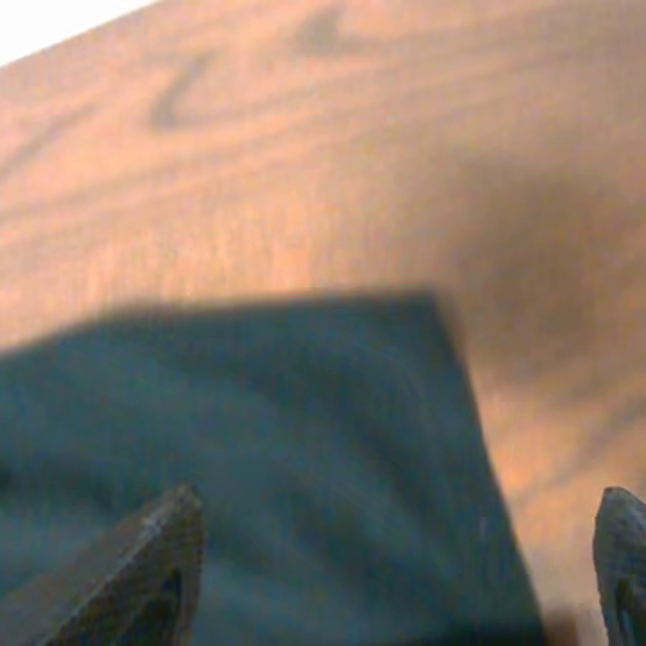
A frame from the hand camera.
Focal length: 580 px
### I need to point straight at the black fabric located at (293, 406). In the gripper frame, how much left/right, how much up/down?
4.5 centimeters to the left; 6.5 centimeters down

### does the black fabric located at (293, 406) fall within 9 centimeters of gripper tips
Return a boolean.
False

